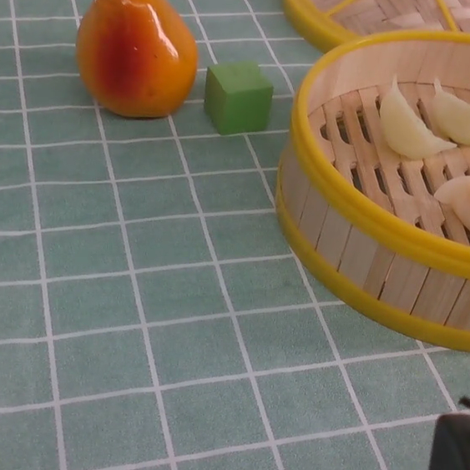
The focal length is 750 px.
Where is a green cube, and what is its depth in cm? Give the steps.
Pixel: (236, 83)
Edge pixels: (235, 63), (242, 132)
Apparent size = √((242 - 235)² + (132 - 63)²) = 69 px
Physical size ≈ 4.6 cm
Distance from the camera = focal length · physical size / apparent size = 750 · 4.6 / 69 = 50.0 cm
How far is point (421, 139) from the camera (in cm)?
45.2
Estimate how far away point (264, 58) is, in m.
0.579
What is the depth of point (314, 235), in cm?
41.4
